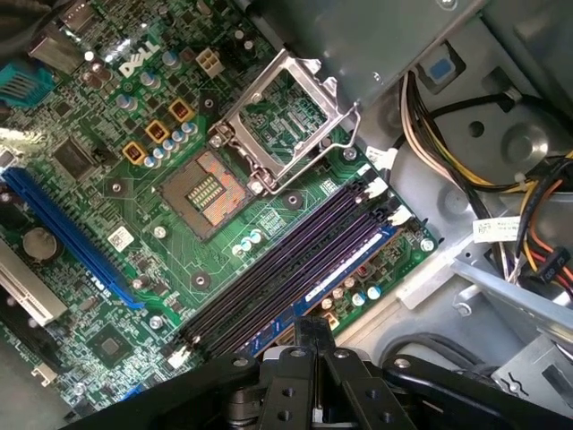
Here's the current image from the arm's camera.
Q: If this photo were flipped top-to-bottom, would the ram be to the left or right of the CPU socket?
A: right
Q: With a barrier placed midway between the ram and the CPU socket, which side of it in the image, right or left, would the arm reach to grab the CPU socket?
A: left
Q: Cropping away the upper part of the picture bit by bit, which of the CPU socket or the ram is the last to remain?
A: the ram
